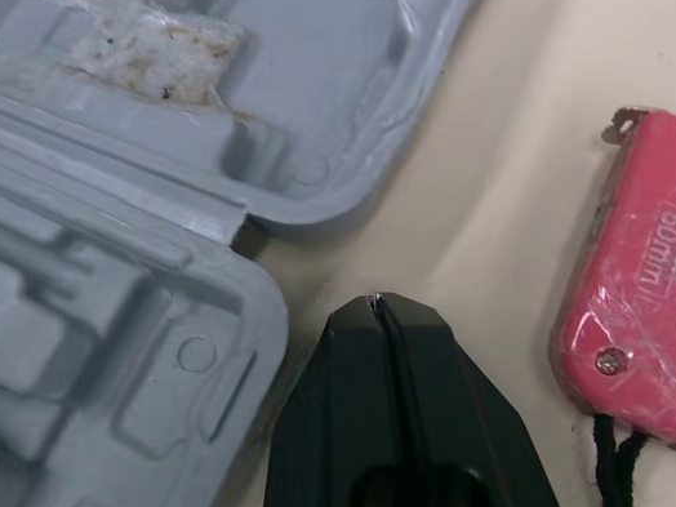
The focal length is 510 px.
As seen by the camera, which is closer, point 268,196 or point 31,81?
point 268,196

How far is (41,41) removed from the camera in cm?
14.5

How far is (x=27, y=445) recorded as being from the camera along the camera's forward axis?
97 millimetres

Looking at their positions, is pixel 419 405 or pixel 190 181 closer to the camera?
pixel 419 405

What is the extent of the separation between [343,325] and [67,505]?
0.209 ft

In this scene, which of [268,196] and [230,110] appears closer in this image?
[268,196]

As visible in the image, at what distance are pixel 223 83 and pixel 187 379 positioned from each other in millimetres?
74

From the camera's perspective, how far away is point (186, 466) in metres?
0.083

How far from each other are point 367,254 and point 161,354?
0.047 meters

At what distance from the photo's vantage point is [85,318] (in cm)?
9.9

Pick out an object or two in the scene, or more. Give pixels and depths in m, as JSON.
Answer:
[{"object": "pink tape measure", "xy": [666, 314], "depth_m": 0.085}]

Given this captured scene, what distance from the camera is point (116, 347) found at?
0.101 metres

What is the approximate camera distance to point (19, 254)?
0.107 meters

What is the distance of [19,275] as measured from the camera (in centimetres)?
10.1

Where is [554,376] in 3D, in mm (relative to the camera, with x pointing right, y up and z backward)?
(41, -23, -97)

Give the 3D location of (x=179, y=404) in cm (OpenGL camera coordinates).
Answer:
(-3.0, -2.9, -9.6)

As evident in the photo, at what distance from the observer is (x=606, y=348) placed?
0.280ft

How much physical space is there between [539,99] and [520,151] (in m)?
0.015
